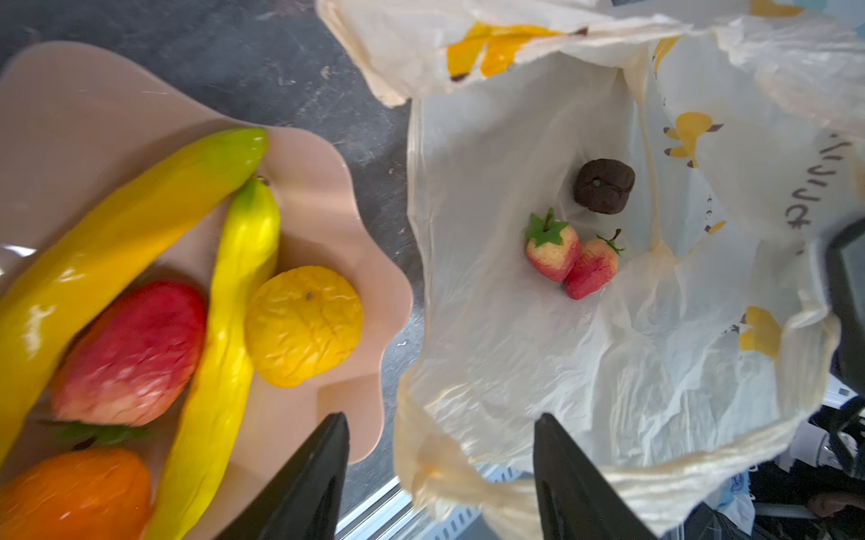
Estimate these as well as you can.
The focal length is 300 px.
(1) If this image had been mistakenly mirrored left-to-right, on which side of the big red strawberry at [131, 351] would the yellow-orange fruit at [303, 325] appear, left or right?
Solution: Left
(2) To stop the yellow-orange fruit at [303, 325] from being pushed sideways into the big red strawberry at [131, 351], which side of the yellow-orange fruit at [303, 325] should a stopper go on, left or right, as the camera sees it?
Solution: Left
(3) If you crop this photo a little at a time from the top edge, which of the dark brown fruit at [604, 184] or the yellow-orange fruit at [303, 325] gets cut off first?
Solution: The dark brown fruit
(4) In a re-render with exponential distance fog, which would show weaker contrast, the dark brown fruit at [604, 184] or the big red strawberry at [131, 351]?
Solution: The dark brown fruit
